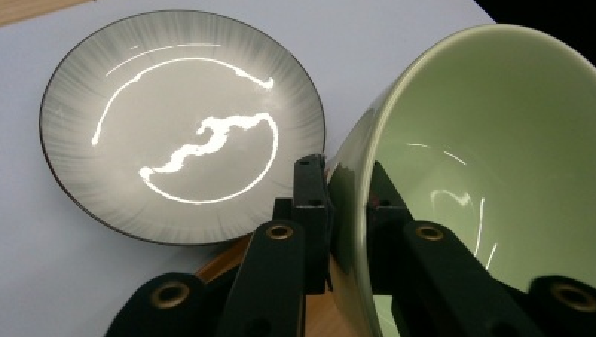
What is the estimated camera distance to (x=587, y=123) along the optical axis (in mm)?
131

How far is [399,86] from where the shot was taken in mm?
85

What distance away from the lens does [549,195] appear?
162 mm

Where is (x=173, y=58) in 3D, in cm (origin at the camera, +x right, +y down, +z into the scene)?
(-9.8, -8.7, 25.5)

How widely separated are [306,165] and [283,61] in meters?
0.180

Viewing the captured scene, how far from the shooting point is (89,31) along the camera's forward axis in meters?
0.255

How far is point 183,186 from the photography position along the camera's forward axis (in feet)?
0.730

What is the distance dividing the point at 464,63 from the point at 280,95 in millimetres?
161

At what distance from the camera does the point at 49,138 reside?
0.634 feet

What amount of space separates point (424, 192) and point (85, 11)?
292 millimetres

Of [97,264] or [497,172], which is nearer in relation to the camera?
[497,172]

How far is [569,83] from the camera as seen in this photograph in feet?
0.398

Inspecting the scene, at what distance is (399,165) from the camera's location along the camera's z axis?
6.82 inches

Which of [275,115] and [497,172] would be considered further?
[275,115]

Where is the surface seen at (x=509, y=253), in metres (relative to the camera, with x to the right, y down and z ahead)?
(0.113, 0.045, 0.170)

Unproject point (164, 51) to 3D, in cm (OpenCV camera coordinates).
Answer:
(-10.5, -9.2, 25.2)

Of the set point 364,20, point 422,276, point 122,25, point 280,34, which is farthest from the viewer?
point 364,20

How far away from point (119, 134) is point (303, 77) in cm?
14.1

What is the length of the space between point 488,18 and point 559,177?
340 millimetres

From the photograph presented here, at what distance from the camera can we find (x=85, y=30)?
25.4 cm

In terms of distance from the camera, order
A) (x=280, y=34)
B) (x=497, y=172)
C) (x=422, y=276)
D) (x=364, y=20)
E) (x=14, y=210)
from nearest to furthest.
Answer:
(x=422, y=276) → (x=497, y=172) → (x=14, y=210) → (x=280, y=34) → (x=364, y=20)

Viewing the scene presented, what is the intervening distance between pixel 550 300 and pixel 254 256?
0.181 ft

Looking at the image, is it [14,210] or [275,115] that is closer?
[14,210]
